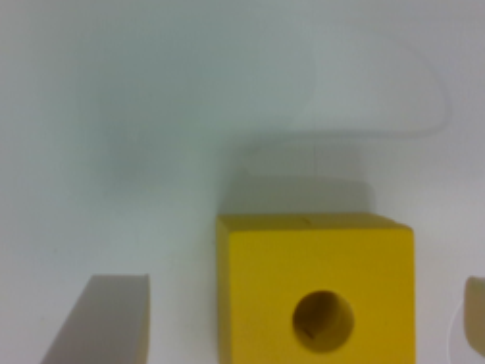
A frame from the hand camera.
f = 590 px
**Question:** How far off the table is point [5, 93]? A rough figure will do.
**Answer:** 0 millimeters

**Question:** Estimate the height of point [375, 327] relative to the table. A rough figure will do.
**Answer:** 29 millimeters

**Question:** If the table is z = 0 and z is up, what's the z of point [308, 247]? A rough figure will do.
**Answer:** 28 millimeters

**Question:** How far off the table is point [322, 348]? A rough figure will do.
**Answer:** 26 millimeters

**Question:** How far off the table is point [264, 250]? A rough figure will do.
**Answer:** 28 millimeters

